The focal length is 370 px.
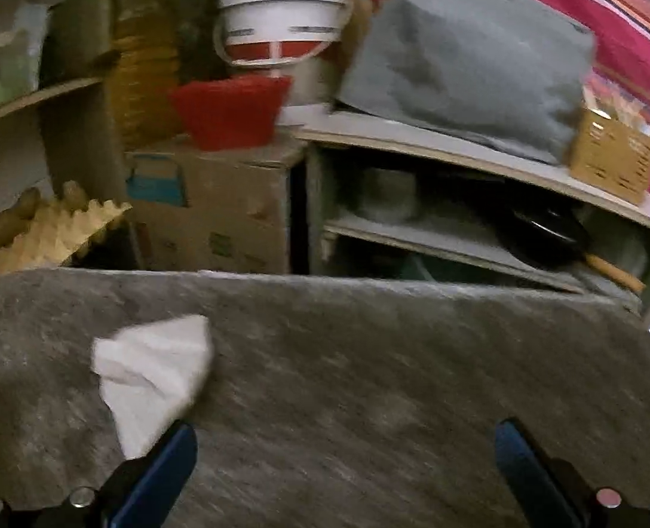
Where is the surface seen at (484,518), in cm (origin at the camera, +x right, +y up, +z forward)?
(8.5, -13.4, 14.8)

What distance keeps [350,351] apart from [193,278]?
0.15 meters

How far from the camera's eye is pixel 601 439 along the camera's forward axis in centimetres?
17.8

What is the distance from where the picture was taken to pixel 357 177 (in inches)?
29.08

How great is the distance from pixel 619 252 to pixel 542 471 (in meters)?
0.75

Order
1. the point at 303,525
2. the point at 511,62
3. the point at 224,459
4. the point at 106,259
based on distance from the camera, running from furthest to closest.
the point at 106,259
the point at 511,62
the point at 224,459
the point at 303,525

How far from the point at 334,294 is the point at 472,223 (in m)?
0.59

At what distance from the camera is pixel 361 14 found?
0.76 m

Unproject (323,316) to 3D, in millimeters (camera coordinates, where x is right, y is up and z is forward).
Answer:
(-1, -39, 275)

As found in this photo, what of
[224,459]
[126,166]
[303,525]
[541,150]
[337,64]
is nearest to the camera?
[303,525]

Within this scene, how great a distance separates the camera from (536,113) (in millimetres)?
533

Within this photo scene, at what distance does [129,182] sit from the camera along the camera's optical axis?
641 mm

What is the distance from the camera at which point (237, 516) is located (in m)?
0.15

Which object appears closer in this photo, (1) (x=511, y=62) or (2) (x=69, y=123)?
(1) (x=511, y=62)

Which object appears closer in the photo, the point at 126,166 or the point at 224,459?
the point at 224,459

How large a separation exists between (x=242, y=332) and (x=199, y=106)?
1.619 ft

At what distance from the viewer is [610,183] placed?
49.3 cm

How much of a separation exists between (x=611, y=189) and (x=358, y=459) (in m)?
0.63

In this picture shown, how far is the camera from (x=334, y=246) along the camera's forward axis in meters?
0.76

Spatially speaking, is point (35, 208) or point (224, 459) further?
point (35, 208)

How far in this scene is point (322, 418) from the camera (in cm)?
20.7

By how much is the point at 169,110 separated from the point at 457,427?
83.7 centimetres

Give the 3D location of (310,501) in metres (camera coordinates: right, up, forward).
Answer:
(-0.009, -0.123, 0.163)
